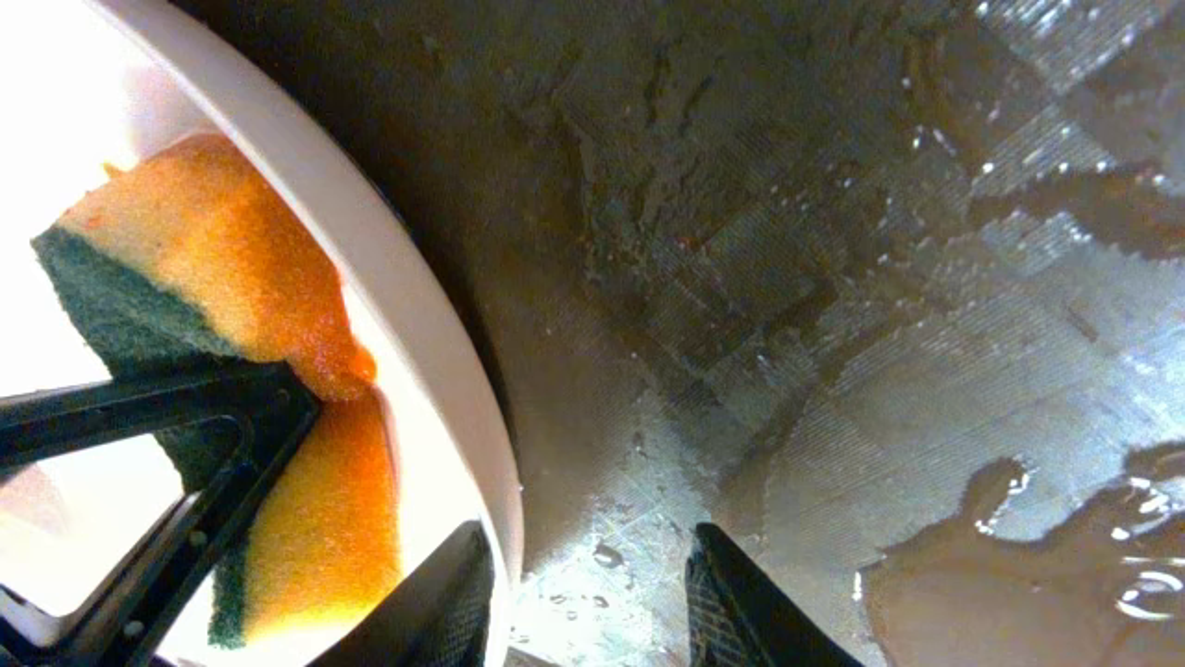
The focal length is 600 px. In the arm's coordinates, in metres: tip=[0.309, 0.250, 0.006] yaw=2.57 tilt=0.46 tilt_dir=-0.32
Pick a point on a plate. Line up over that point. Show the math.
Plate: pixel (124, 80)
Where the gripper would land: (622, 491)
Offset right in the picture: about -0.099 m
Offset up in the picture: about 0.063 m
Picture right, in the arm's axes = (cos(yaw), sin(yaw)) = (cos(2.57), sin(2.57)) = (-0.841, 0.541)
Picture up, in the arm's axes = (-sin(yaw), cos(yaw)) = (-0.541, -0.841)
Move = offset right * picture right + offset up * picture up = -0.099 * (-0.841, 0.541) + 0.063 * (-0.541, -0.841) = (0.049, -0.107) m
New position = tip + move = (0.309, 0.250) + (0.049, -0.107) = (0.358, 0.143) m
Length of the move = sqrt(0.049^2 + (-0.107)^2) = 0.118 m
Lined up to begin with (within 0.02 m)? 0.118 >= 0.02, so no
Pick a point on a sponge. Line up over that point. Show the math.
Sponge: pixel (191, 271)
Where the gripper would land: (622, 491)
Offset right in the picture: about -0.068 m
Offset up in the picture: about 0.038 m
Picture right, in the arm's axes = (cos(yaw), sin(yaw)) = (cos(2.57), sin(2.57)) = (-0.841, 0.541)
Picture up, in the arm's axes = (-sin(yaw), cos(yaw)) = (-0.541, -0.841)
Move = offset right * picture right + offset up * picture up = -0.068 * (-0.841, 0.541) + 0.038 * (-0.541, -0.841) = (0.037, -0.069) m
New position = tip + move = (0.309, 0.250) + (0.037, -0.069) = (0.346, 0.181) m
Length of the move = sqrt(0.037^2 + (-0.069)^2) = 0.078 m
Lined up to begin with (within 0.02 m)? 0.078 >= 0.02, so no
